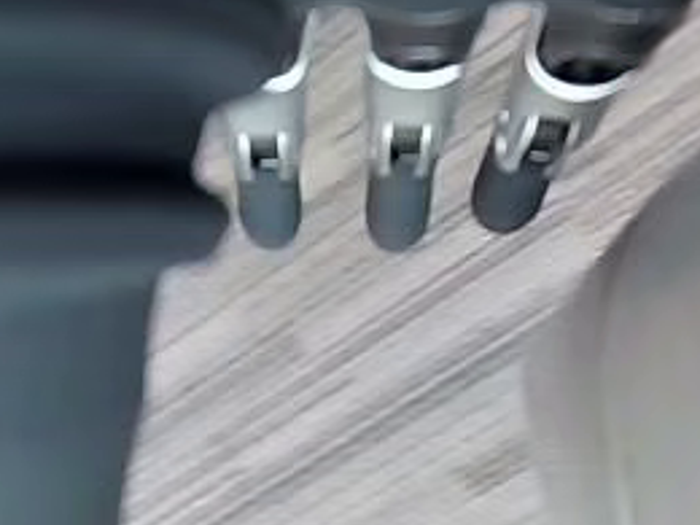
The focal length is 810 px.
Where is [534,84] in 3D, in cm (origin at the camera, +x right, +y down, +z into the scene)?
(2.9, -2.7, 14.2)

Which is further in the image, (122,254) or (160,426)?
(160,426)

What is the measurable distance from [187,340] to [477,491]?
0.850 feet

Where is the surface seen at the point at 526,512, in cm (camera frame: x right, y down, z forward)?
(12.1, 17.0, 54.4)

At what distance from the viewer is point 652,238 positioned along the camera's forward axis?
0.362ft

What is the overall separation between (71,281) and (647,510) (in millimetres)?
81

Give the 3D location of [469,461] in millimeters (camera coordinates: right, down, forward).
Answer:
(84, 140, 564)

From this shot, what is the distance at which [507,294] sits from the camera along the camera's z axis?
0.596m

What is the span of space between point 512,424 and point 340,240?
19.2 cm

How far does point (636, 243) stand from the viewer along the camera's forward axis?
4.49 inches

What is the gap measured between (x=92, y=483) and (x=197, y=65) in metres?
0.028

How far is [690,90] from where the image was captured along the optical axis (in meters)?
0.610

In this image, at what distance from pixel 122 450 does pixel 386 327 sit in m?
0.559

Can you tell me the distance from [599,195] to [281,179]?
1.576 ft

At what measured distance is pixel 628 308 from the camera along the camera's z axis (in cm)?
11.0

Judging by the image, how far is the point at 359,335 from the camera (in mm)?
614

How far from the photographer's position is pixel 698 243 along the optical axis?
102 millimetres

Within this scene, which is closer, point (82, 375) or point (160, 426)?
point (82, 375)

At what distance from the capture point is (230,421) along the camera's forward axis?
0.618 meters

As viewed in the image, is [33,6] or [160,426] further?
[160,426]

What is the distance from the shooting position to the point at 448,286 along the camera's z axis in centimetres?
60.9
